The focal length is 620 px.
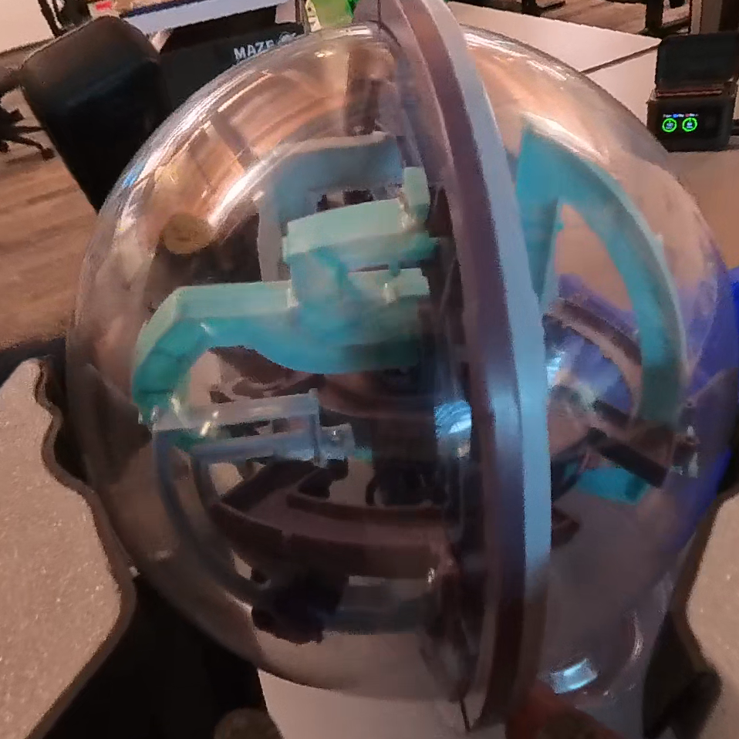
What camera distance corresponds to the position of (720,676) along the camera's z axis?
6.1cm

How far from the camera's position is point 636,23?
3.67 metres

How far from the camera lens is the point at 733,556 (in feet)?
0.25

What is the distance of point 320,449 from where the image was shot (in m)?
0.10

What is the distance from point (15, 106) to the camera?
204.08 inches

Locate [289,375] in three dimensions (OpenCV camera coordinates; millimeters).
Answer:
(-12, 1, 101)

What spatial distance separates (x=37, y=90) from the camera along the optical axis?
20.5cm

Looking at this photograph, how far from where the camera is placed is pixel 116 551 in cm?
8.0

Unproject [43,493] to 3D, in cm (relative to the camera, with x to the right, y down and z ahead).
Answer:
(-4.5, 1.8, 9.0)

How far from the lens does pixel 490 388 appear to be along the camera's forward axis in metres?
0.08

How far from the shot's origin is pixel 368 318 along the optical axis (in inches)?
3.84
